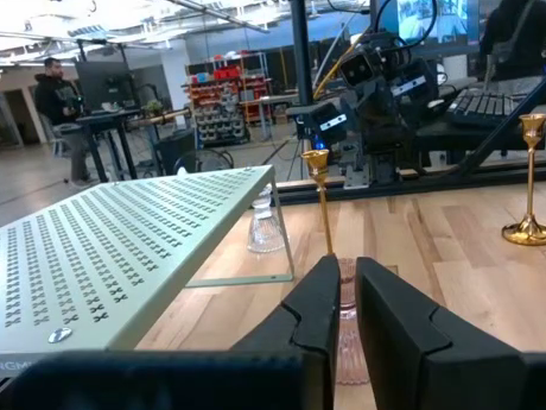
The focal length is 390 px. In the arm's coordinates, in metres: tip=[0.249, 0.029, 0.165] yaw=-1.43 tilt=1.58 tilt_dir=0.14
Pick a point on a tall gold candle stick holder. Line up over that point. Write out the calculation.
Tall gold candle stick holder: at (526, 232)
Spot straight below the gripper: (361, 383)
Gap right in the image: about 0.223 m
Gap up in the image: about 0.320 m
Image right, in the arm's axes = (cos(yaw), sin(yaw)) = (cos(-1.43), sin(-1.43)) = (0.140, -0.990)
Image up, in the arm's axes = (-sin(yaw), cos(yaw)) = (0.990, 0.140)
Move = gap right * image right + gap up * image up = 0.223 * (0.140, -0.990) + 0.320 * (0.990, 0.140) = (0.348, -0.176) m
Target = tip + move = (0.249, 0.029) + (0.348, -0.176) = (0.597, -0.147) m
Distance to move = sqrt(0.348^2 + (-0.176)^2) = 0.390 m
Lined up before the move (within 0.02 m)? 0.390 >= 0.02, so no
